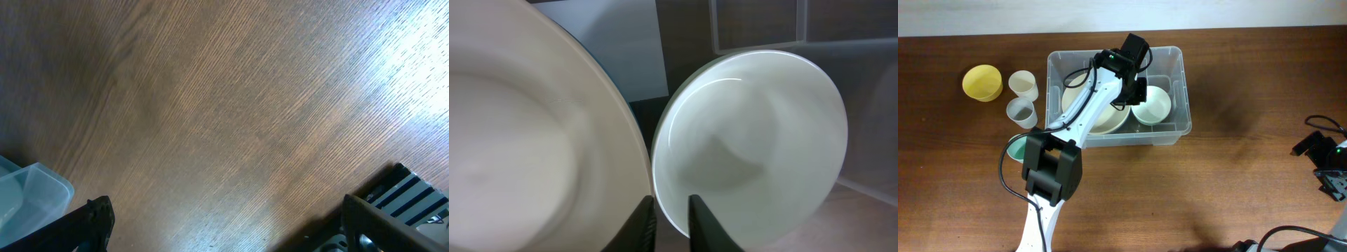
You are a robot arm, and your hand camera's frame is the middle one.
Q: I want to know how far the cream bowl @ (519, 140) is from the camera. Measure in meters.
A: The camera is 0.135 meters from the cream bowl @ (519, 140).
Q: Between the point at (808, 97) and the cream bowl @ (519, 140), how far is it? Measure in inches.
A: My estimate is 6.9 inches.
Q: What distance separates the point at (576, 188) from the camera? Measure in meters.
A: Close to 0.146 meters.
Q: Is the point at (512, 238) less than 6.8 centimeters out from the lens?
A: No.
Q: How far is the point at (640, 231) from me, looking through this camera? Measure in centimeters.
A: That's 6.4 centimeters.
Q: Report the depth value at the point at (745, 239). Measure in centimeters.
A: 14.2 centimeters from the camera.
